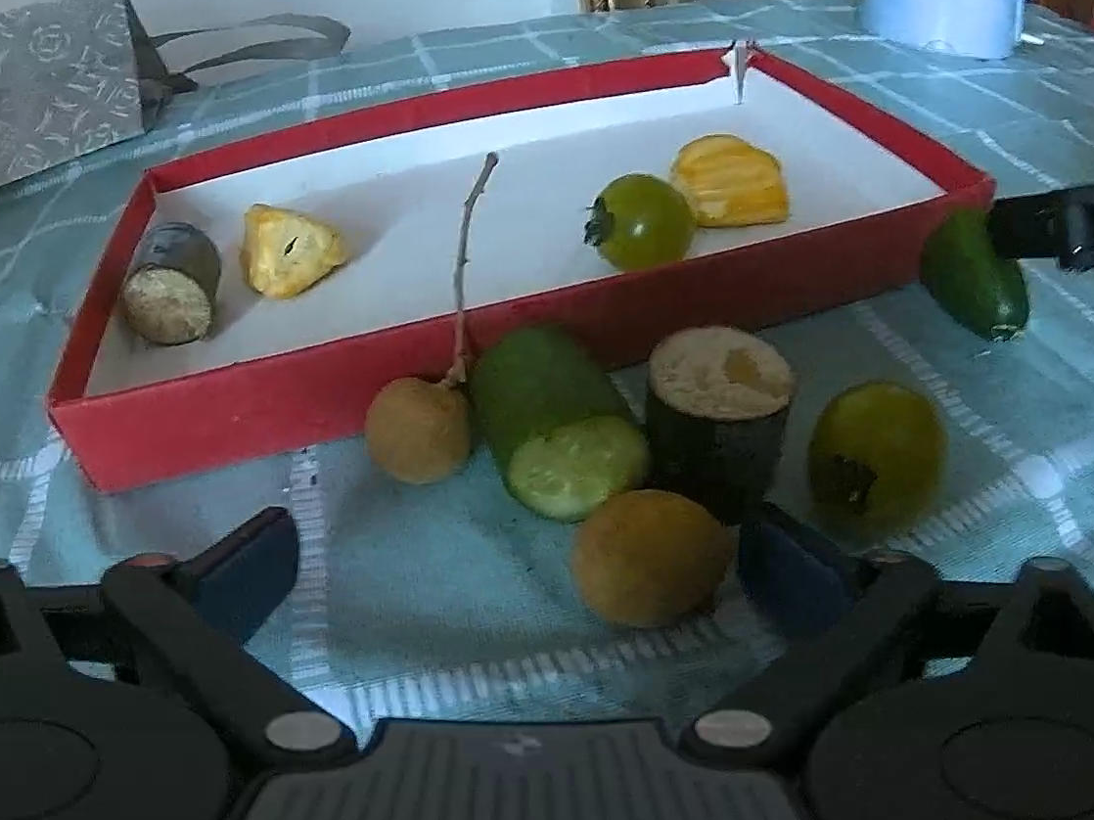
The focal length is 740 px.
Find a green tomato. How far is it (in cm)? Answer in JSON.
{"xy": [644, 222], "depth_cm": 23.5}
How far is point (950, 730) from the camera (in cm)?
5.3
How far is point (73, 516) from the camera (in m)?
0.18
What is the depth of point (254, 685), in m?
0.07
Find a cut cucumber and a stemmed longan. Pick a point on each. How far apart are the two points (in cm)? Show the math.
Cut cucumber: at (556, 434), depth ≈ 15.8 cm
Stemmed longan: at (419, 429), depth ≈ 17.2 cm
Offset in the image plane ≈ 3.2 cm
Depth offset = 17.2 - 15.8 = 1.4 cm
Total distance = sqrt(offset in the image plane^2 + depth offset^2) = sqrt(3.2^2 + 1.4^2) = 3.5 cm
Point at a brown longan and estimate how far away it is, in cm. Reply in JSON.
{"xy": [649, 559], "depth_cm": 13.4}
